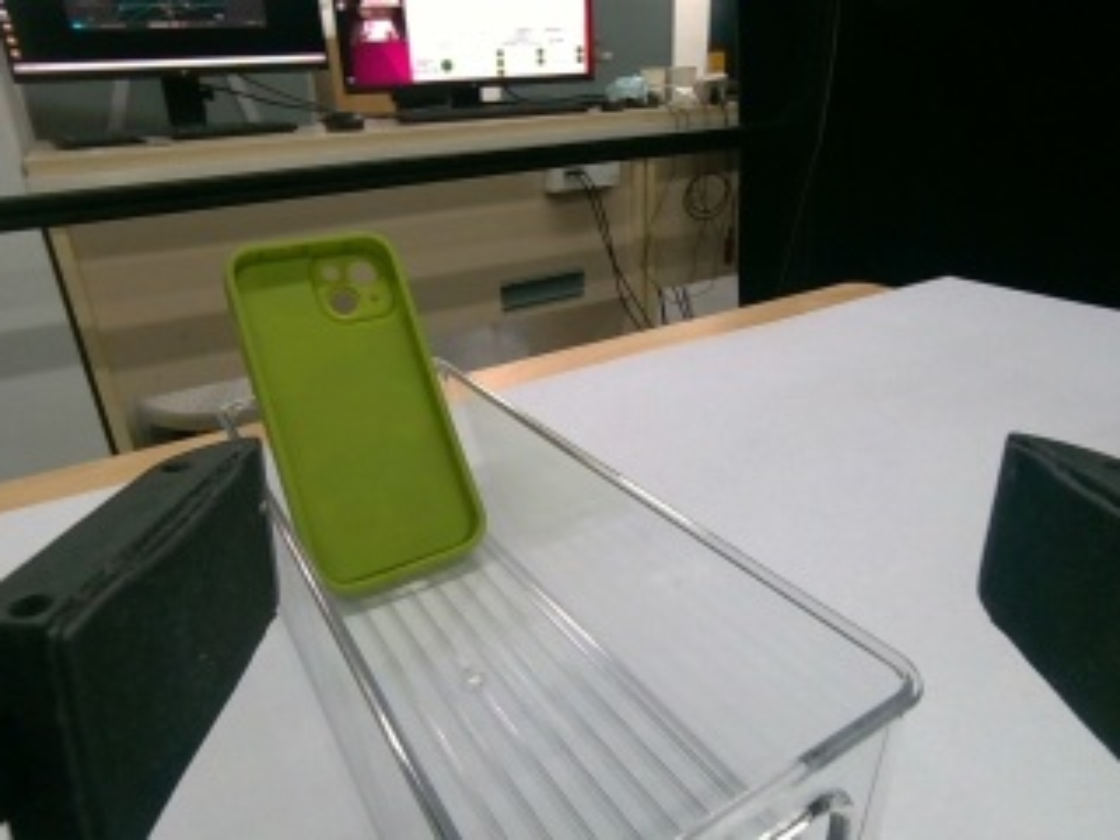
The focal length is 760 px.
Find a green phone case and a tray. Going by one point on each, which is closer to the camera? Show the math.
Green phone case: pixel (365, 446), depth ≈ 32.3 cm
Tray: pixel (596, 687), depth ≈ 25.4 cm
Compare the depths: 25.4 < 32.3
Closer to the camera: tray
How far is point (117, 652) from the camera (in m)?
0.062
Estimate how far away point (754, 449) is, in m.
0.415
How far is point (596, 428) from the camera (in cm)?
45.1
